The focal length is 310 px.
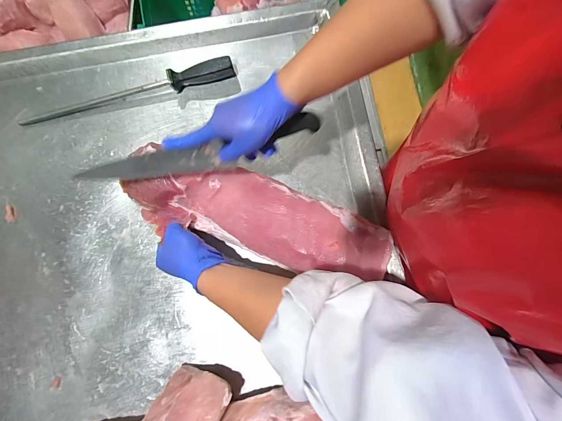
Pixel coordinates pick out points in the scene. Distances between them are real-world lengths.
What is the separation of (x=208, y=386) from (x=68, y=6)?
3.561 ft

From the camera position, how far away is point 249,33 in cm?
60.6

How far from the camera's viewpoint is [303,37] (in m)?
0.61

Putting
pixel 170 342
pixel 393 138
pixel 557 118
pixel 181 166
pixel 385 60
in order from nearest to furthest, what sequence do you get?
pixel 557 118 → pixel 385 60 → pixel 181 166 → pixel 170 342 → pixel 393 138

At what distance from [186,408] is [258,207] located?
29.7cm

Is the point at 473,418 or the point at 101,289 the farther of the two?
the point at 101,289

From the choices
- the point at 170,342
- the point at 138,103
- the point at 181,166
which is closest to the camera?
the point at 181,166

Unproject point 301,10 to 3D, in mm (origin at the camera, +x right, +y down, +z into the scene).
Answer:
(39, -386, 598)

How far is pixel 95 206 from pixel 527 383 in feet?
2.04

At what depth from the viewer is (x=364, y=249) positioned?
0.47 metres

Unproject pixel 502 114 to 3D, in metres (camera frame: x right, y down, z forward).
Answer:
(0.154, -0.066, 0.215)

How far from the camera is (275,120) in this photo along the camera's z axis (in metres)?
0.38

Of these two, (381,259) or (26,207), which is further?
(26,207)

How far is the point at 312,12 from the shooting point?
60.0 cm

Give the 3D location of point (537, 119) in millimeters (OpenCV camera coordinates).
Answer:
(155, -55, 189)

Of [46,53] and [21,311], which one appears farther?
[46,53]

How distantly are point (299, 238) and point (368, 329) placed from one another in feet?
0.74

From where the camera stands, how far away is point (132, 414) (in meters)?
0.50

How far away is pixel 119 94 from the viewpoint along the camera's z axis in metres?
0.59

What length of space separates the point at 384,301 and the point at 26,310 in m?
0.59

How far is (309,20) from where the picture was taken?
60.6 centimetres

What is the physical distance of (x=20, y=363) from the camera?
0.51m

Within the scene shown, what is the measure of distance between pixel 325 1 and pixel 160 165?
17.99 inches
